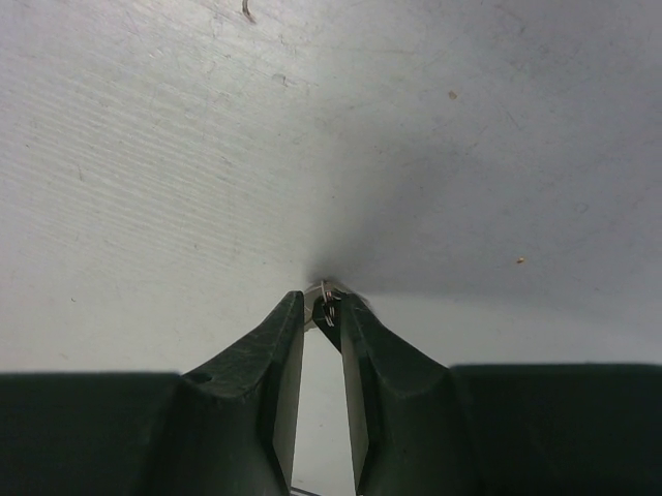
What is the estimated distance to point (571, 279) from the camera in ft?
0.462

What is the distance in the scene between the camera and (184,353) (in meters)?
0.213

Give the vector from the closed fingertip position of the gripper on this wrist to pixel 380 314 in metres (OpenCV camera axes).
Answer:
(0.024, 0.009, 0.019)

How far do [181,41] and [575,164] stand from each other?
112 millimetres

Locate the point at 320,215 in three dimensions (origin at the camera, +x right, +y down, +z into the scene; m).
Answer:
(-0.003, -0.011, 0.138)

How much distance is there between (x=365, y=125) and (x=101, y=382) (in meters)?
0.097

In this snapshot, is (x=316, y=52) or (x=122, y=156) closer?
(x=316, y=52)

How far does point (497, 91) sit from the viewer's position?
102mm

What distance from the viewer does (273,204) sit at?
0.449 feet

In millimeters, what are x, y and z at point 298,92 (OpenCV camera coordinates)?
(-8, -42, 110)

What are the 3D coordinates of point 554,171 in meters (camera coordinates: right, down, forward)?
(0.064, -0.021, 0.115)

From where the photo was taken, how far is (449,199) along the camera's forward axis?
0.414 ft

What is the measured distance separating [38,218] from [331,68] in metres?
0.131

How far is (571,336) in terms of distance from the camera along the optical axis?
16.1 centimetres

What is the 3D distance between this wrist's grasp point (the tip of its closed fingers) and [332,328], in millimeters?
22

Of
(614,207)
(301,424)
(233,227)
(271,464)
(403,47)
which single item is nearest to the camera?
(271,464)

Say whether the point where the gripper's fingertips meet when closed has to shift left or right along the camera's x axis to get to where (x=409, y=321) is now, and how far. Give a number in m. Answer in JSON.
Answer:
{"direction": "right", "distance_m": 0.036}

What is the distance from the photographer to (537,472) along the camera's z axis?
2.8 cm

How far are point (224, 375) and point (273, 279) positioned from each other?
9.1cm

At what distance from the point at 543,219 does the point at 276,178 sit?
0.278ft

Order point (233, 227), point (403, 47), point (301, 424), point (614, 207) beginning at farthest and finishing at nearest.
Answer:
point (301, 424) → point (233, 227) → point (614, 207) → point (403, 47)

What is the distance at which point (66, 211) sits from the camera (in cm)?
15.3

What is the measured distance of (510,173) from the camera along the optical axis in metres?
0.117

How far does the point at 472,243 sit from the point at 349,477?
0.811 feet

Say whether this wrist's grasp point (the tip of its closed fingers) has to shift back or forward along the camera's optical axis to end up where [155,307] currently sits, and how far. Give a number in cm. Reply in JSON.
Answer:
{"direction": "forward", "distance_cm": 3.8}

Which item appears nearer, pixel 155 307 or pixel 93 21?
pixel 93 21

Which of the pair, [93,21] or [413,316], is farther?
[413,316]
